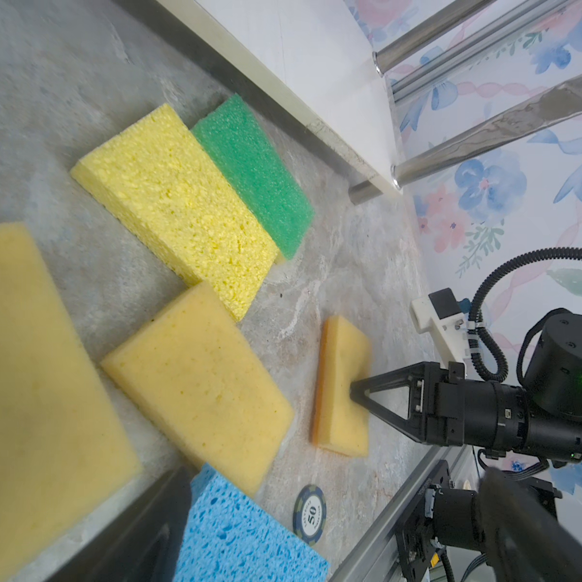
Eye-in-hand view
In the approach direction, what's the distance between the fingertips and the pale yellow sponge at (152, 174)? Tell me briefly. That'd be 5.7in.
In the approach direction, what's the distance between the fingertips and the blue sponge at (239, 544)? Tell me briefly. That'd be 1.6in.
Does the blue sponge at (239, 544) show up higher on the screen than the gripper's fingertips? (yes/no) No.
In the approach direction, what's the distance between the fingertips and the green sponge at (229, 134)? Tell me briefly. That'd be 8.5in.
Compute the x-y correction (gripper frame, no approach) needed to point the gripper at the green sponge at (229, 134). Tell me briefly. It's 3.0in left and 3.2in up in the gripper's frame.
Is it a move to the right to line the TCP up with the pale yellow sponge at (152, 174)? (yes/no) no
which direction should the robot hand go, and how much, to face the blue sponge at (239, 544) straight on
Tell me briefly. Adjust 2.0in left and 4.1in down.
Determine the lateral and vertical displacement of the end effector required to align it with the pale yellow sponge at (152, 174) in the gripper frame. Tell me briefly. You'd move 4.2in left and 2.5in up.
